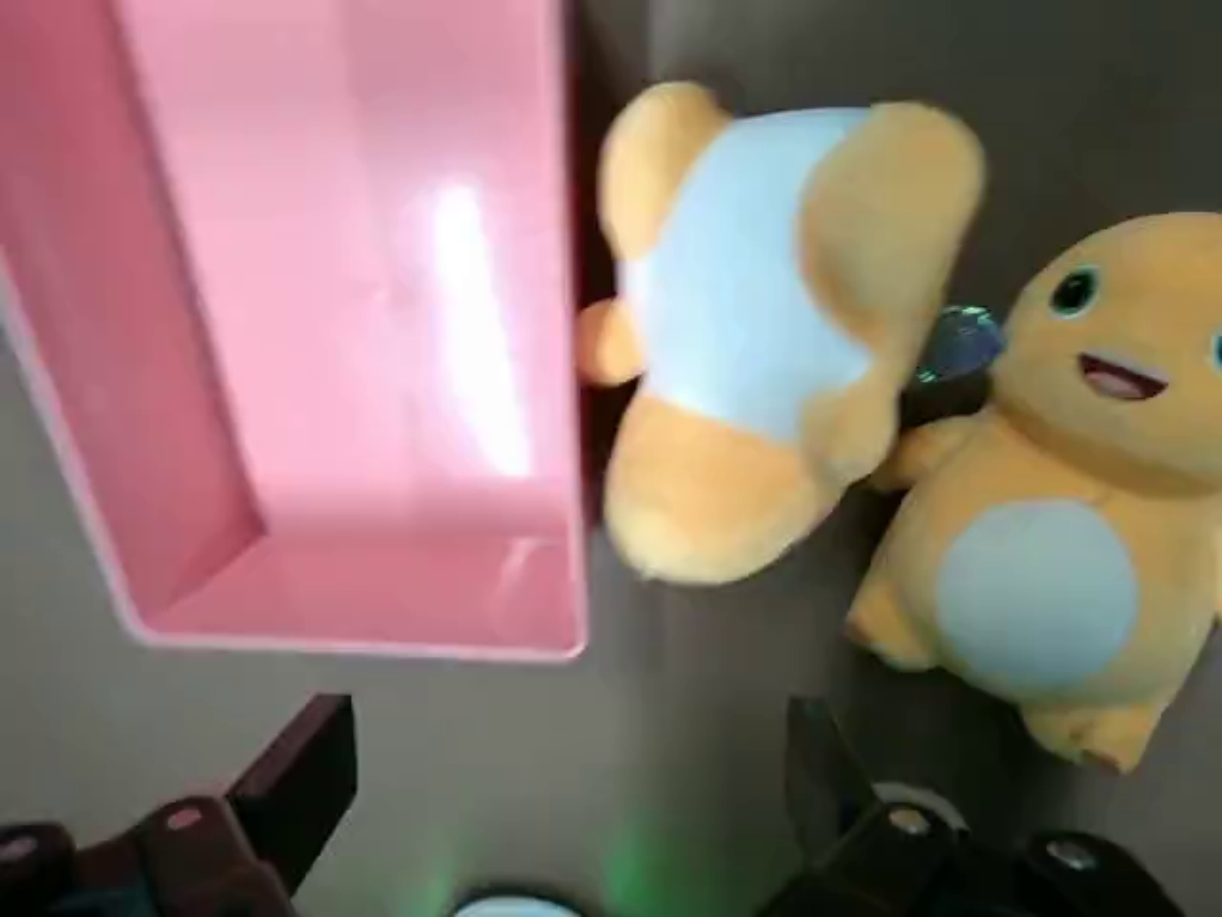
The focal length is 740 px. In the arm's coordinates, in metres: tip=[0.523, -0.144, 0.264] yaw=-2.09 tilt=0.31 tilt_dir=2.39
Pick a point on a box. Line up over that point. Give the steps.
Box: at (346, 325)
Spot straight below the gripper: (632, 406)
Offset right in the picture ≈ -0.161 m
Offset up in the picture ≈ 0.017 m
Picture right, in the arm's axes = (cos(yaw), sin(yaw)) = (cos(-2.09), sin(-2.09)) = (-0.496, -0.868)
Picture up, in the arm's axes = (-sin(yaw), cos(yaw)) = (0.868, -0.496)
Move = offset right × picture right + offset up × picture up = -0.161 × (-0.496, -0.868) + 0.017 × (0.868, -0.496) = (0.095, 0.131) m
Target = tip + move = (0.523, -0.144) + (0.095, 0.131) = (0.618, -0.013) m
Length of the move = √(0.095² + 0.131²) = 0.162 m
Already lined up (within 0.02 m)? 0.162 ≥ 0.02, so no
